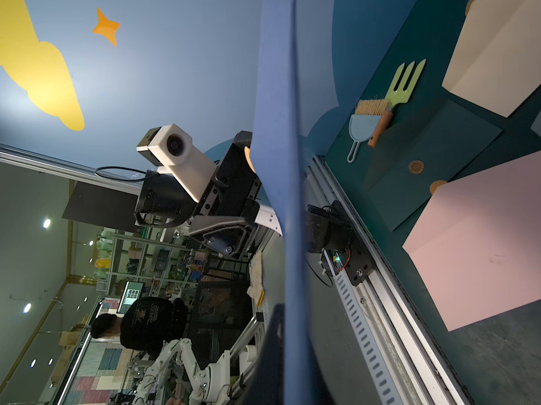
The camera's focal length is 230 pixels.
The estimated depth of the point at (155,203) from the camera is 11.4in.
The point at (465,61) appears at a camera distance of 14.2in.
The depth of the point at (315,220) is 18.5in.
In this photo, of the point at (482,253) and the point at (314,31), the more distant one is the point at (314,31).
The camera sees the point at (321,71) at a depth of 24.1in.
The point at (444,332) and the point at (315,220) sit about 10.0in from each other.
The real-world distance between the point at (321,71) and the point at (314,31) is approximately 3.5in.
